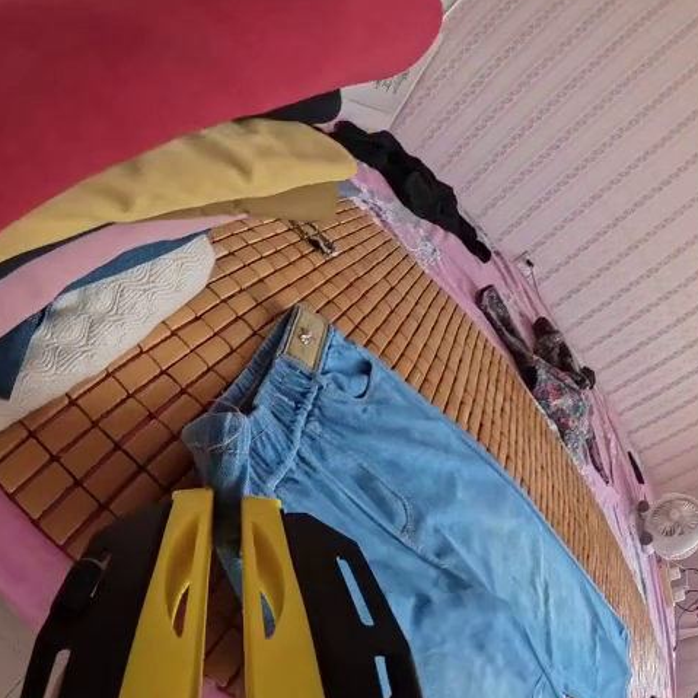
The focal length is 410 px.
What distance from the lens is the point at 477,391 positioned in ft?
2.206

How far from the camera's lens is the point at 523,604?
42.8cm

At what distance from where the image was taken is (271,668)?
0.057 metres

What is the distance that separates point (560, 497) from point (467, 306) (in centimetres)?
42.3

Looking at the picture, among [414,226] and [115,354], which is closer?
[115,354]

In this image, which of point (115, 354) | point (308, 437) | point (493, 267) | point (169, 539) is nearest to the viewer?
point (169, 539)

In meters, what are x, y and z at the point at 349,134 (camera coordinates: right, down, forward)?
(0.031, -0.609, 1.143)

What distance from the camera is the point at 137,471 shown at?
23.3cm

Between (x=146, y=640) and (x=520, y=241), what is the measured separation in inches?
76.57

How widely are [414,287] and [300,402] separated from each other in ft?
1.498

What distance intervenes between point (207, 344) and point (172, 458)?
120 millimetres

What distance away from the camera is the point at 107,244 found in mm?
196

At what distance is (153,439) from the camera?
0.840 feet

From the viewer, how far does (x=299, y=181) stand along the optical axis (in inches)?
9.50

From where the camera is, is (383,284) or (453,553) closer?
(453,553)

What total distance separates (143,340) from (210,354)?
60 millimetres

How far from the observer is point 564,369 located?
40.72 inches

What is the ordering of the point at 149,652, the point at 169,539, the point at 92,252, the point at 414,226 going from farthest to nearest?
the point at 414,226 > the point at 92,252 > the point at 169,539 > the point at 149,652

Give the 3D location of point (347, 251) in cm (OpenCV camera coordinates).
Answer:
(0.2, -15.3, 66.2)

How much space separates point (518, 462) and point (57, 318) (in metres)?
0.649

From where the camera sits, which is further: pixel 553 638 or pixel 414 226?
pixel 414 226

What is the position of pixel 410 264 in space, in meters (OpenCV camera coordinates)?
(0.121, -0.165, 0.822)

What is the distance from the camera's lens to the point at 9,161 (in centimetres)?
10.6
